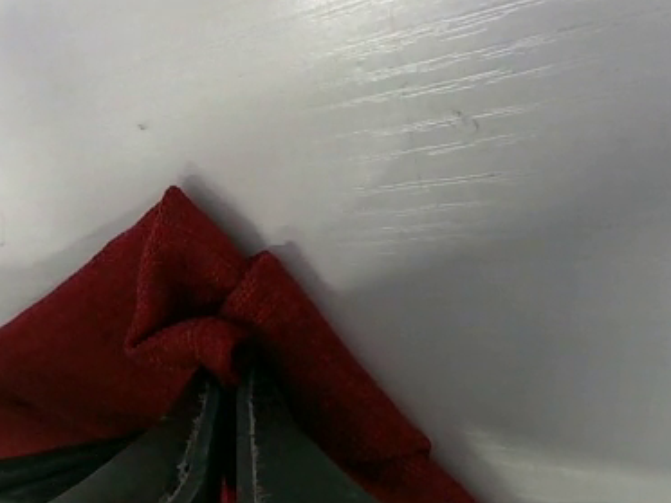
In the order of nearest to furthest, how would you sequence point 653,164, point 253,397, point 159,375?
point 653,164, point 253,397, point 159,375

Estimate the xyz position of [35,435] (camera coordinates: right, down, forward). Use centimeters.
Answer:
(-8.2, 5.0, 18.5)

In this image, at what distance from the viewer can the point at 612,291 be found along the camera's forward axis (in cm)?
10.7

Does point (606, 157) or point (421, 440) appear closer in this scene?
point (606, 157)

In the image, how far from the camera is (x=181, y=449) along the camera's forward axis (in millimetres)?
94

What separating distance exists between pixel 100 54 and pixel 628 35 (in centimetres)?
8.7

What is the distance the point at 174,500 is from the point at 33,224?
0.106m

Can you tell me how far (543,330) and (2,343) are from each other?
130 millimetres

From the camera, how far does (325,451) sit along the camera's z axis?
0.141 m

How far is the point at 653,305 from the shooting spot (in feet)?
0.346

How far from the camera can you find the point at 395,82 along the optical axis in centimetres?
10.6

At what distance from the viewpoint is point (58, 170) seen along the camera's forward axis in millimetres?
148

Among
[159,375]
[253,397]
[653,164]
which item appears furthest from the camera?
[159,375]

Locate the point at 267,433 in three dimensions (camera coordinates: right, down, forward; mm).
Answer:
(-10, 26, 101)

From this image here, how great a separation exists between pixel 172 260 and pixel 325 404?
40 millimetres

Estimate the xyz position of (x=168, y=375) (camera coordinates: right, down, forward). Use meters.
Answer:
(-0.037, 0.028, 0.155)

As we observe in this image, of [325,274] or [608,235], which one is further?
[325,274]

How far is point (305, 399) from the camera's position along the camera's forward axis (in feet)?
0.449

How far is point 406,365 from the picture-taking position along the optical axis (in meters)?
0.131

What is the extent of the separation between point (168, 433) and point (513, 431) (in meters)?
0.062

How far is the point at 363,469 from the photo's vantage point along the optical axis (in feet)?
0.459

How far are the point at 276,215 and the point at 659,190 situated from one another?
6.0 cm

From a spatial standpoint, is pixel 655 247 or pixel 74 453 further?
pixel 74 453
